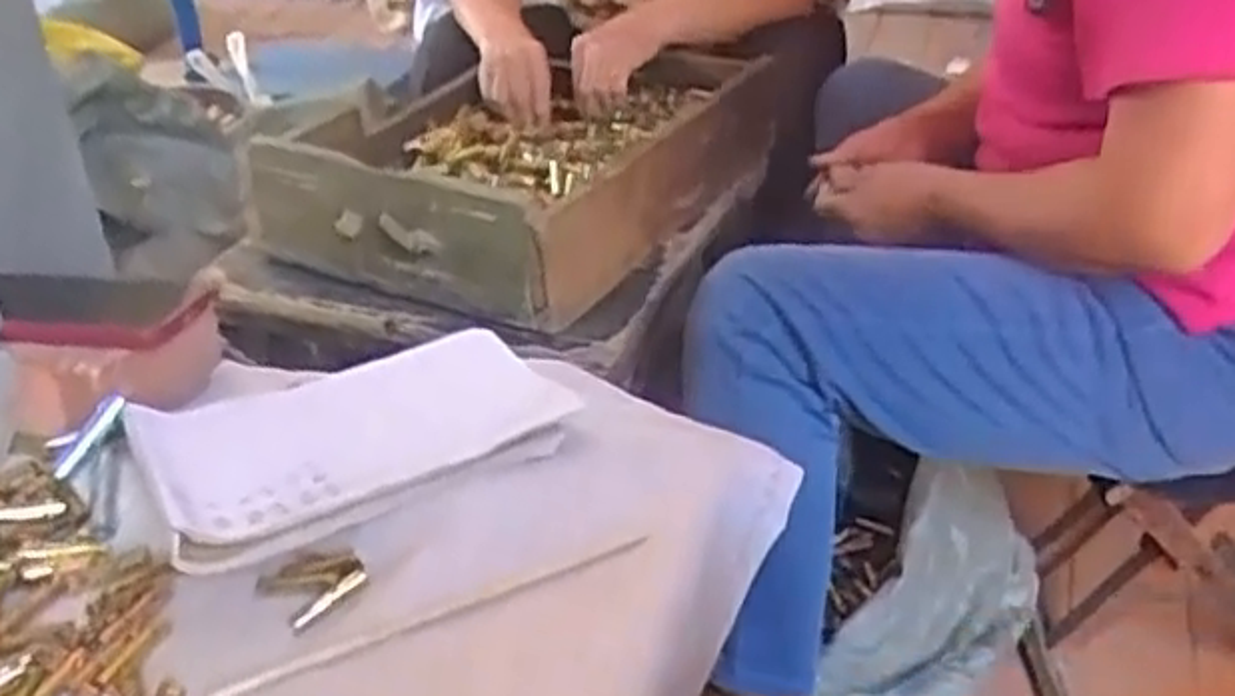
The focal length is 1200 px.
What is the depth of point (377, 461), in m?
0.61
